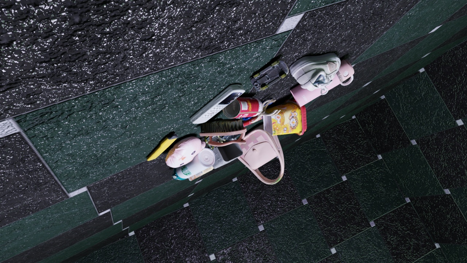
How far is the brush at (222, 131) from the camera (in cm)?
88.8
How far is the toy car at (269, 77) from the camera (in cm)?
76.7
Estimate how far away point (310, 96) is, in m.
1.037
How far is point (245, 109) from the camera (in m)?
0.855
